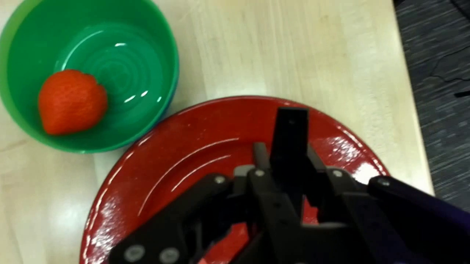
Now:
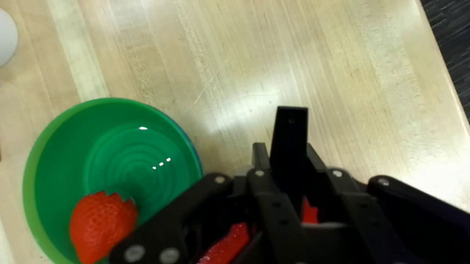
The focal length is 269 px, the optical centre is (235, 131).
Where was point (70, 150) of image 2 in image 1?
[49, 32]
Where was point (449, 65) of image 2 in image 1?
hidden
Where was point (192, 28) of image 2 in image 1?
out of view
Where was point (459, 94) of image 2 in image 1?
hidden
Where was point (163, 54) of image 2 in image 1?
out of view
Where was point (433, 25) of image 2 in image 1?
hidden
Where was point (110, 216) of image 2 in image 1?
[82, 88]
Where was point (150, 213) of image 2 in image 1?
[119, 113]
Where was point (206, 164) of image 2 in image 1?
[181, 79]
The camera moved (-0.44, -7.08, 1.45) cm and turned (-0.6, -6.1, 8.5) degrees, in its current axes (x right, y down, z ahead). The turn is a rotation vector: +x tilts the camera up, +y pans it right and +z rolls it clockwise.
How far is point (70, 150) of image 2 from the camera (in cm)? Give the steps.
Same point in image 1: (49, 32)
Lens distortion: small
Corrected for the turn = (49, 32) rotated by (0.6, 6.1, -8.5) degrees = (76, 60)
Disparity in y = 60 - 150 = -90 px
Pixels from centre = 60 - 131 = -71 px
Depth = (focal length * move down - pixels from centre * move ahead) / disparity = (269 * (-7.08) - (-71) * 1.45) / (-90) = (-1904.52 - (-102.95)) / (-90) = -1801.57 / (-90) = 20.0 cm
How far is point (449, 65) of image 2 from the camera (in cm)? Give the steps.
Same point in image 1: hidden, so can't triangulate
Estimated depth ≈ 113.1 cm
